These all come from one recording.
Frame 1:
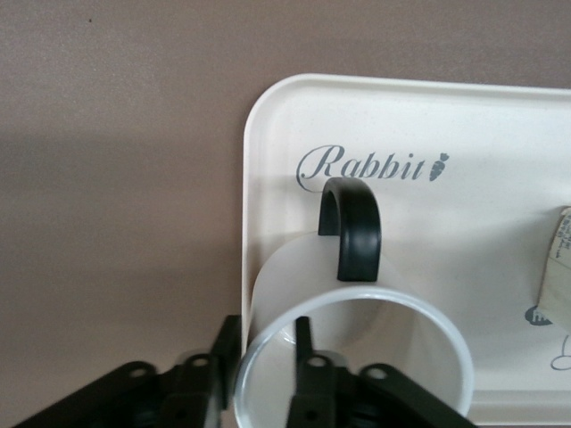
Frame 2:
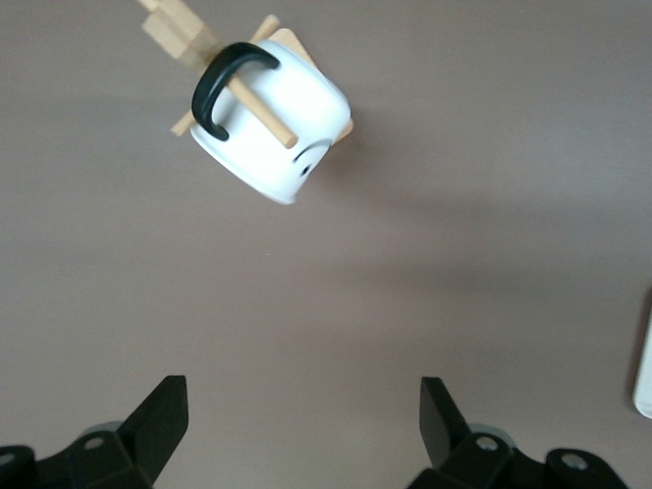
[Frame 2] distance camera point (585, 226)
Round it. 56 centimetres.
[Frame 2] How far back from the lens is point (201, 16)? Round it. 52 centimetres.
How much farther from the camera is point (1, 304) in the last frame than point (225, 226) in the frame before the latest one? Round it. 41 centimetres.
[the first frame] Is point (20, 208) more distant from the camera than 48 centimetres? No.
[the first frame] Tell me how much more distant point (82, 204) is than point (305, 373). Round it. 9 centimetres.
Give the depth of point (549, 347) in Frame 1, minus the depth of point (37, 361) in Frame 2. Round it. -39 centimetres.
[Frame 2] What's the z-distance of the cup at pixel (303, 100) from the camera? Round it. 26 centimetres.
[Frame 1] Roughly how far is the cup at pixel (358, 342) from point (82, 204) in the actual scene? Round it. 19 centimetres.
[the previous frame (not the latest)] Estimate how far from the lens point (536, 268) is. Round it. 22 centimetres.
